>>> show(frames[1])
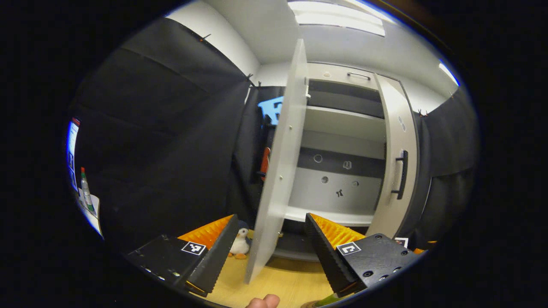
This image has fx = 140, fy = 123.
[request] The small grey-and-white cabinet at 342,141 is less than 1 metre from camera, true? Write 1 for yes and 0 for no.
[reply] 1
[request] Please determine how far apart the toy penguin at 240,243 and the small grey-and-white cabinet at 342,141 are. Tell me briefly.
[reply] Approximately 0.754 metres.
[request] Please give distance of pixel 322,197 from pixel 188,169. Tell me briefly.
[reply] Looks like 0.753 metres.
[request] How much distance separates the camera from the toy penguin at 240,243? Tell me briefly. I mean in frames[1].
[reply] Estimated at 0.513 metres.
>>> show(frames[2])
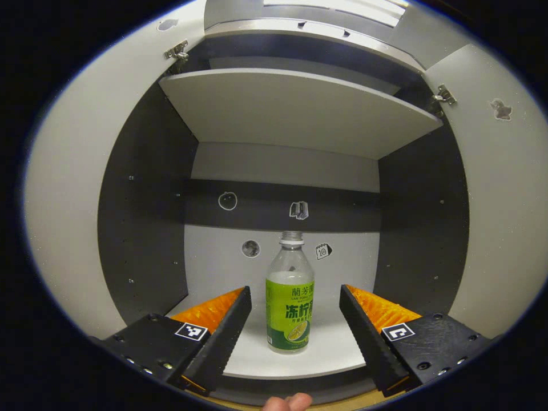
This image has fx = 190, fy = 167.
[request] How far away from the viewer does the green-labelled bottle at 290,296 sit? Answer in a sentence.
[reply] I'd estimate 0.172 metres.
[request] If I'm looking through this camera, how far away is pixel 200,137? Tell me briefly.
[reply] Close to 0.360 metres.
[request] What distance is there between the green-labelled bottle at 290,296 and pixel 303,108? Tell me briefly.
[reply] Close to 0.301 metres.
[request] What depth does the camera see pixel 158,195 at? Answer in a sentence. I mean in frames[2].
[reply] The depth is 0.254 metres.
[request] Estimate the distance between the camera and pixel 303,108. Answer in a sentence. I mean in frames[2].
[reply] It's about 0.253 metres away.
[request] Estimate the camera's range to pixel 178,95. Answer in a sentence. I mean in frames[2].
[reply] Pixel 178,95 sits about 0.211 metres away.
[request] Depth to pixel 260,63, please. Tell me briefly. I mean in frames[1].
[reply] Estimated at 1.820 metres.
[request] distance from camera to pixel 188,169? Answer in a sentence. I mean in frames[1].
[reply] It's about 0.685 metres away.
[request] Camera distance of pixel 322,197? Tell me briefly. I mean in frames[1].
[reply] Roughly 0.622 metres from the viewpoint.
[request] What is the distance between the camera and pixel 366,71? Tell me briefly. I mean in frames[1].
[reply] Estimated at 0.402 metres.
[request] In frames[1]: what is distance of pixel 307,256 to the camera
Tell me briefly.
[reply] Approximately 0.382 metres.
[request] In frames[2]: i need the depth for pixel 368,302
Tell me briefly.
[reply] About 0.103 metres from the camera.
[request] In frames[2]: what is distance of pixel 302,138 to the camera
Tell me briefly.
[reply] Maybe 0.360 metres.
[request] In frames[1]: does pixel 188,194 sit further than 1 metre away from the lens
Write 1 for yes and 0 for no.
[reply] 0
